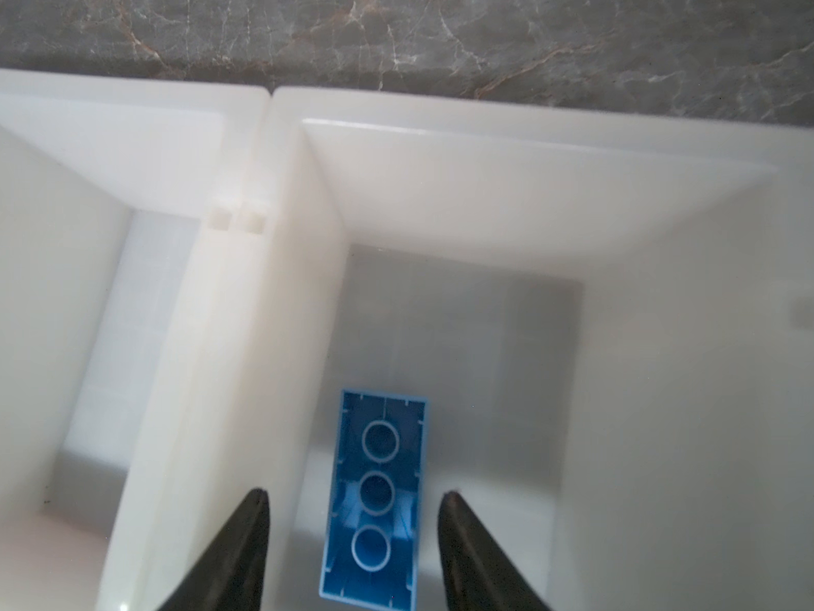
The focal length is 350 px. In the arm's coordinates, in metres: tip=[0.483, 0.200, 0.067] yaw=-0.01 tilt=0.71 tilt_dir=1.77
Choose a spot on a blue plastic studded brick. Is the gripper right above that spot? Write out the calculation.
Blue plastic studded brick: pixel (374, 507)
Spot straight below the gripper: (364, 484)
Offset right in the picture ≈ 0.003 m
Offset up in the picture ≈ -0.006 m
Picture right, in the arm's axes = (cos(yaw), sin(yaw)) = (cos(-0.01), sin(-0.01)) = (1.000, -0.010)
Picture up, in the arm's axes = (-sin(yaw), cos(yaw)) = (0.010, 1.000)
Move = offset right × picture right + offset up × picture up = 0.003 × (1.000, -0.010) + (-0.006) × (0.010, 1.000) = (0.003, -0.006) m
Goal = tip + move = (0.483, 0.200) + (0.003, -0.006) = (0.486, 0.194) m
Length of the move = √(0.003² + (-0.006)²) = 0.007 m
Lined up (within 0.02 m)? 0.007 < 0.02, so yes
